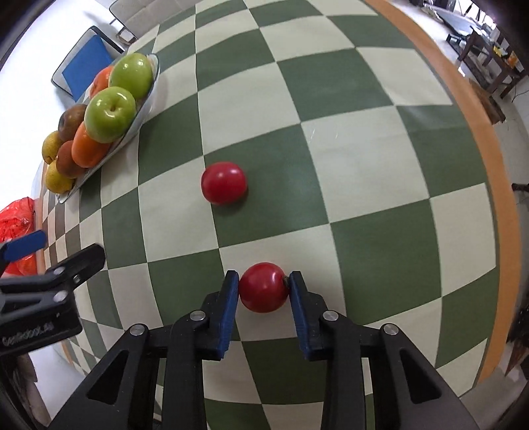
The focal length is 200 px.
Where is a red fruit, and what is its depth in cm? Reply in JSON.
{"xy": [263, 287], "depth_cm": 10.5}
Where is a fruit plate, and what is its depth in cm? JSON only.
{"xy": [145, 107], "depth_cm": 14.9}
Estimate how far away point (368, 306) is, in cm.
11.3
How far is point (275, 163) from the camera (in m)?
0.134
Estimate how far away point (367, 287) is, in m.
0.115
